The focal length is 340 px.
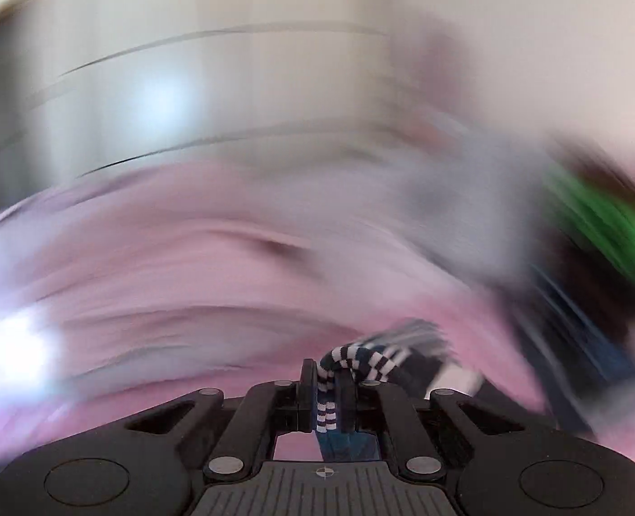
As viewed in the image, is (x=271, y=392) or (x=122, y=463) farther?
(x=271, y=392)

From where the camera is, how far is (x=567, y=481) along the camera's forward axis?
1.51 inches

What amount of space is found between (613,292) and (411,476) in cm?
36.3

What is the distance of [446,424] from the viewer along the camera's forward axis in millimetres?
69

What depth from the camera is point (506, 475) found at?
0.04 metres

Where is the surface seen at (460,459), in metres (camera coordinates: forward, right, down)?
(0.058, 0.031, 0.043)

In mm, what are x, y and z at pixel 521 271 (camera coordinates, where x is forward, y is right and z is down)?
(467, 326, 16)

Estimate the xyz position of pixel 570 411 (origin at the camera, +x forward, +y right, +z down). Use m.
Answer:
(0.289, 0.309, 0.180)

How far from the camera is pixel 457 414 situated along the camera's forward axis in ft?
0.23

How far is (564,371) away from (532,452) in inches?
16.23

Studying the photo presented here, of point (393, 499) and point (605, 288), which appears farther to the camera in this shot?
point (605, 288)

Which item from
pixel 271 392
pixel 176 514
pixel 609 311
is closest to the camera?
pixel 176 514

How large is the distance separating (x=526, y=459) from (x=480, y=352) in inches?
16.18

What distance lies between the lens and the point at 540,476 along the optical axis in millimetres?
42

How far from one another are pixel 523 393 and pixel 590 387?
3.64 inches

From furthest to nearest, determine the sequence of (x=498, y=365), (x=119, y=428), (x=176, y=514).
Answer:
(x=498, y=365) → (x=119, y=428) → (x=176, y=514)

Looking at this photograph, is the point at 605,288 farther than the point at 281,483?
Yes

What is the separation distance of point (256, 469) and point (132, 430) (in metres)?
0.03

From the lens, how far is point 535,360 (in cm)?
37.2

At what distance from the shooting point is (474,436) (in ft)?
0.19

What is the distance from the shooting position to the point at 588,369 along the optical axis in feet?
0.94

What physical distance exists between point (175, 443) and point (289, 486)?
2.7 cm

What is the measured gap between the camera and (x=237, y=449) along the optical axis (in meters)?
0.06
